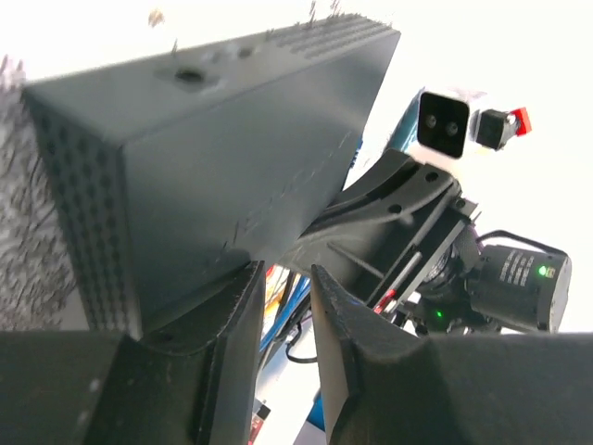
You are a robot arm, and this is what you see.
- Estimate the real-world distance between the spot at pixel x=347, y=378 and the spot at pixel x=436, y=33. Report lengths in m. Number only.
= 0.454
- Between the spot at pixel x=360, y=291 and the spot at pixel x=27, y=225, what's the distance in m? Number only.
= 0.193
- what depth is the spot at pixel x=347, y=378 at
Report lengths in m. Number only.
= 0.052
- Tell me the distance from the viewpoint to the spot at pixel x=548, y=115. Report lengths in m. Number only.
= 0.555
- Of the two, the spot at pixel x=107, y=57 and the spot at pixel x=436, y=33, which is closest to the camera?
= spot at pixel x=107, y=57
